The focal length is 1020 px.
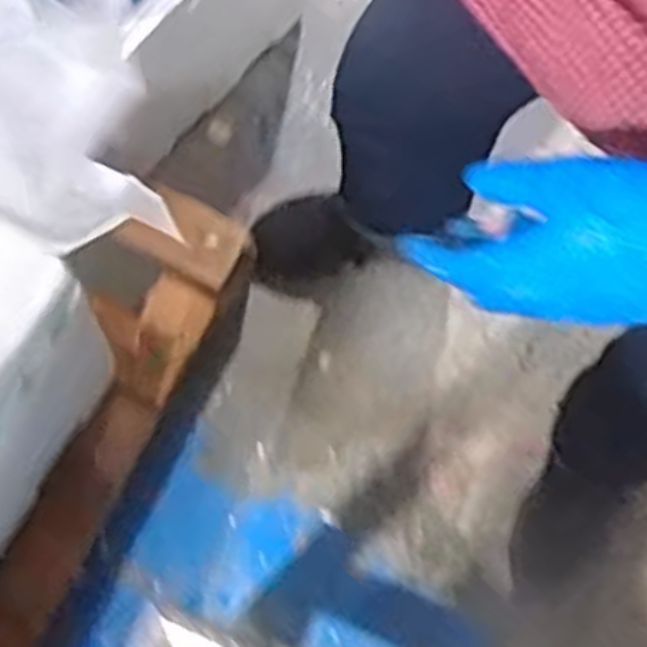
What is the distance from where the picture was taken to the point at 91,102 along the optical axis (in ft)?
2.516

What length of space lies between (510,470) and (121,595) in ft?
1.536

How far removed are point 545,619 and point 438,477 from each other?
7.41 inches

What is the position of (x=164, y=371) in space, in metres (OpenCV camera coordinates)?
(-0.172, 0.052, 1.102)

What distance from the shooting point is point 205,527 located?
119.4cm

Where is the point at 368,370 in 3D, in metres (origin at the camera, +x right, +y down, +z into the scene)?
(0.054, 0.056, 1.256)

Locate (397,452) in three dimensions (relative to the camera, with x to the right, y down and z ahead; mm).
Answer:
(85, 151, 1235)

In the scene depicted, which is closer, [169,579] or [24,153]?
[24,153]

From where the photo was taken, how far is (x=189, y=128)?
1.309 meters

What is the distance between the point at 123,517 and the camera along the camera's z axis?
1.174 metres

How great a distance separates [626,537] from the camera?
1211mm

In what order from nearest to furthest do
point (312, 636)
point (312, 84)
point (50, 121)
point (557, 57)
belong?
point (557, 57) < point (50, 121) < point (312, 636) < point (312, 84)

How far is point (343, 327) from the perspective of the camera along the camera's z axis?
4.149 feet

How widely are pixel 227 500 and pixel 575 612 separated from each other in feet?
1.327

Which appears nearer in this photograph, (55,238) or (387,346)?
(55,238)

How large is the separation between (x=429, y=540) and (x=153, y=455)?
0.332 meters

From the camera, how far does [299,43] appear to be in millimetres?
1354

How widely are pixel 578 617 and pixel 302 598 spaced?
304mm

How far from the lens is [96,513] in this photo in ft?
3.604

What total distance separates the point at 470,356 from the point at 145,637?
498 mm

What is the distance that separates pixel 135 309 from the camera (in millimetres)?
1119

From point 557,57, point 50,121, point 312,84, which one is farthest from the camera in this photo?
point 312,84

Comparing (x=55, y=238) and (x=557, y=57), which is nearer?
(x=557, y=57)
